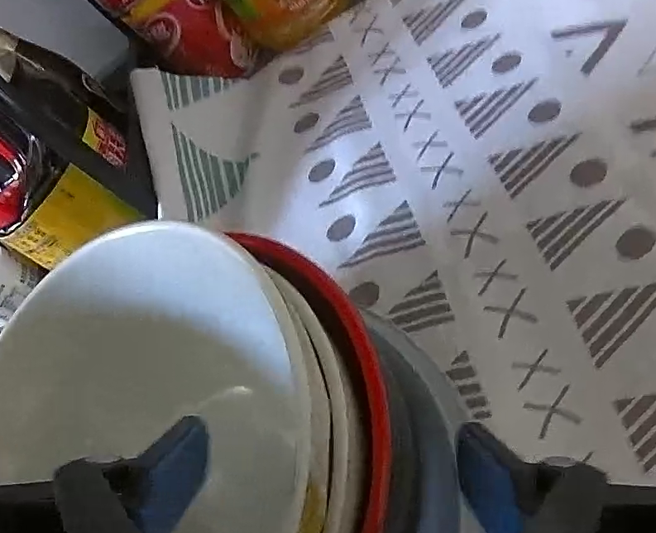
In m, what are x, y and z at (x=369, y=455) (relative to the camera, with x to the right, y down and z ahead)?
(0.010, 0.046, 0.145)

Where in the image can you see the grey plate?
(416, 400)

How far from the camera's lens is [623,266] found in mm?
235

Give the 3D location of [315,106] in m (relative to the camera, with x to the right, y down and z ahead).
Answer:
(-0.008, -0.102, 0.384)

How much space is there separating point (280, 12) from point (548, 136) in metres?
0.210

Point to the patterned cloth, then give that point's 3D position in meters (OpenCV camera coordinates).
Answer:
(644, 151), at (0.143, -0.053, 0.252)

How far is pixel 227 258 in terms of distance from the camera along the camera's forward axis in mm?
158

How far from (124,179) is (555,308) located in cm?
23.0

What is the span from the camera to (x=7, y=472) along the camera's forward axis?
196 mm

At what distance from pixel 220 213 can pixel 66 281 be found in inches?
7.10

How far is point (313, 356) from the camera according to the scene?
145 millimetres

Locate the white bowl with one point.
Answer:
(139, 367)

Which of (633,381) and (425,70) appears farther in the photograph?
(425,70)

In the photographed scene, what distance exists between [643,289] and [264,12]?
30.2cm

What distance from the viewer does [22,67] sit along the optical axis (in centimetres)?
32.3

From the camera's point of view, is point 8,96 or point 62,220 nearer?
point 8,96

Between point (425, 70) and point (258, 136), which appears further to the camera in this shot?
point (258, 136)

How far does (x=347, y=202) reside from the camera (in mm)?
331

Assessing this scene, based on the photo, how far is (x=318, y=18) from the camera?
0.409m

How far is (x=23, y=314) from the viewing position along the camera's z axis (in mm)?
208
